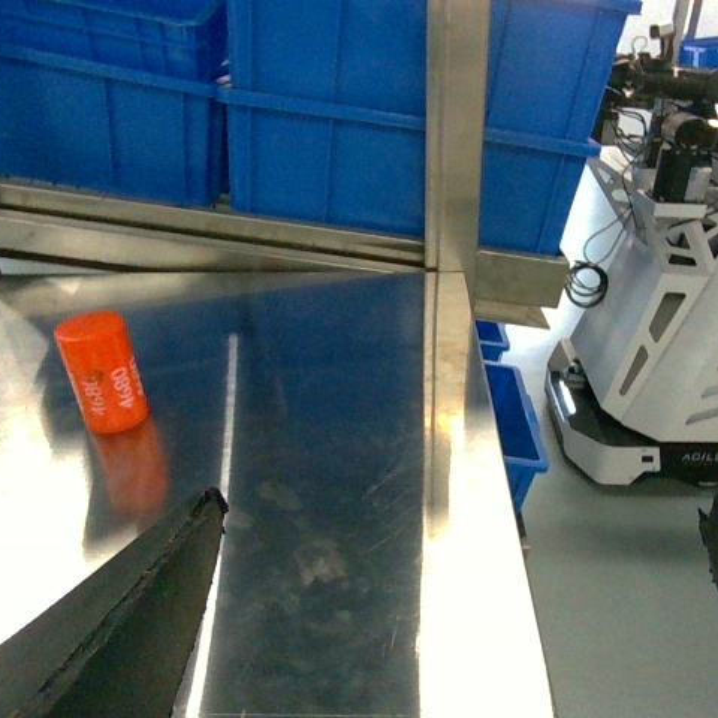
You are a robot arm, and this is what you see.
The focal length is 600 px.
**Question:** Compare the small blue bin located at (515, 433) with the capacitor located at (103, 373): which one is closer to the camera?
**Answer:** the capacitor

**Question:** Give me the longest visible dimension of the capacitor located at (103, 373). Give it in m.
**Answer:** 0.094 metres

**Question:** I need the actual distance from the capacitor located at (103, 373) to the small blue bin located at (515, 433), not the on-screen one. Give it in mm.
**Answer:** 893 millimetres

